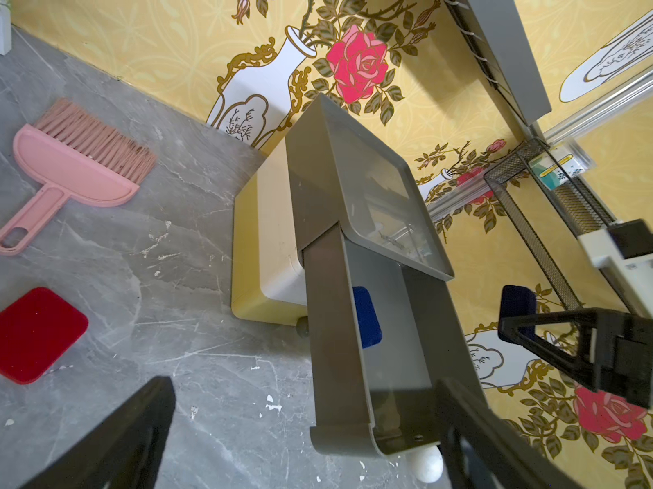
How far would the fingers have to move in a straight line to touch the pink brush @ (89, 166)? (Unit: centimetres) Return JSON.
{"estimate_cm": 37}
